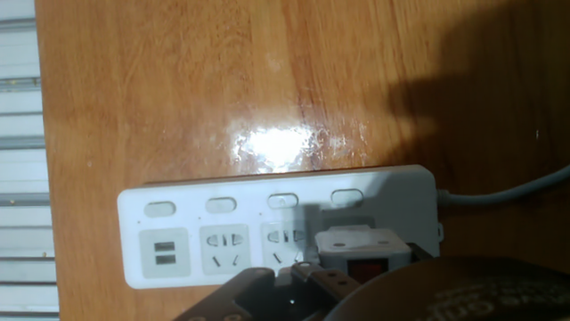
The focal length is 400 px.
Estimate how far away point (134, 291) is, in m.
0.314
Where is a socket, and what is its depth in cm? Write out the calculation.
Position in the image: (224, 239)
Opposite edges: (223, 225), (227, 273)
Span in the image = sqrt((227 - 223)**2 + (273 - 225)**2) = 48 px
True span ~ 3.2 cm
Distance = focal length * true span / span in the image = 400 * 3.2 / 48 = 26.7 cm
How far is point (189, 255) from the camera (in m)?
0.274
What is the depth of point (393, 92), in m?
0.288
